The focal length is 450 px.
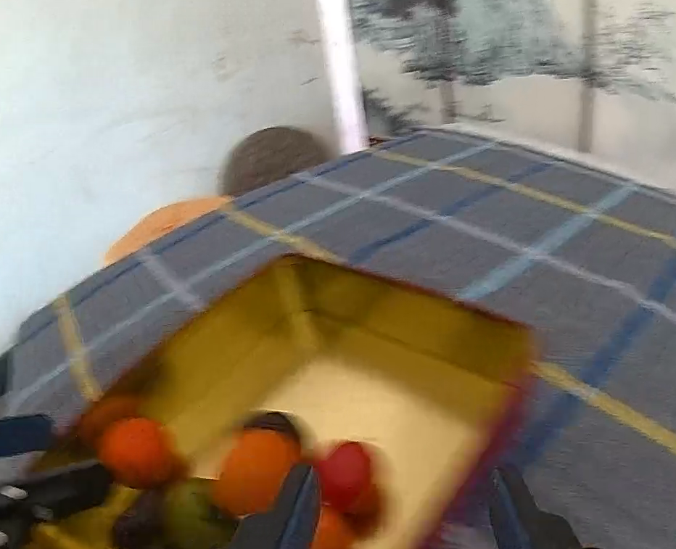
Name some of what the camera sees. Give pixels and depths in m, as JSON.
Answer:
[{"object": "orange", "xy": [254, 471], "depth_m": 0.160}]

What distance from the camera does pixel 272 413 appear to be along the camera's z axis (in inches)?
8.05

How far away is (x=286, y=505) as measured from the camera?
0.09m

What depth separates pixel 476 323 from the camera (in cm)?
21.4

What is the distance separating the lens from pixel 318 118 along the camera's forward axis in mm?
1776

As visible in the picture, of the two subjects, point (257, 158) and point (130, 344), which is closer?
point (130, 344)

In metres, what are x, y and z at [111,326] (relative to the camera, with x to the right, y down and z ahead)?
(-0.204, 0.037, 0.361)

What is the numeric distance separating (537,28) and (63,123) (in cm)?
147.7

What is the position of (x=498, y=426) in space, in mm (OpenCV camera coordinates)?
(62, 58, 157)

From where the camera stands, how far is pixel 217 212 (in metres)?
0.52

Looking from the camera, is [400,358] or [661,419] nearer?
[661,419]

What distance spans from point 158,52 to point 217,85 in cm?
26.9

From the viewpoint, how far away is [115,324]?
36.2cm

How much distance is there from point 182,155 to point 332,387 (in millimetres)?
1518

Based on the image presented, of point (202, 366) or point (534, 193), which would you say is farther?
point (534, 193)

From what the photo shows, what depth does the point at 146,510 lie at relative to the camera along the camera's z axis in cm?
17.0

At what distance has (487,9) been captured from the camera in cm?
105.5

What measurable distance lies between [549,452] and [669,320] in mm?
148
